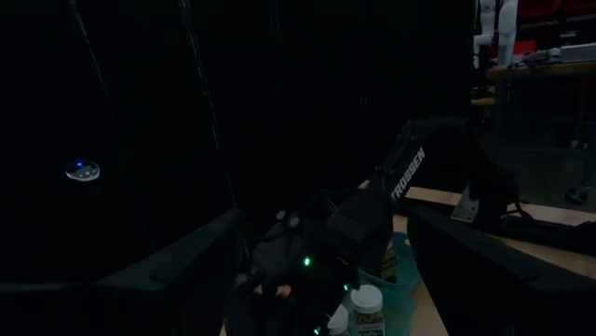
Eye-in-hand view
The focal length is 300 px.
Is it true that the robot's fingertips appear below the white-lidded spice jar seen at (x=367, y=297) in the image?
No.

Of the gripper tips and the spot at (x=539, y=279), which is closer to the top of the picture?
The gripper tips.

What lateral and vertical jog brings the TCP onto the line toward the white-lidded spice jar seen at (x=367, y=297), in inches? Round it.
3 in right, 10 in down.

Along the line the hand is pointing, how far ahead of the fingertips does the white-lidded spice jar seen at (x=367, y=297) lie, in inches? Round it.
10 in.

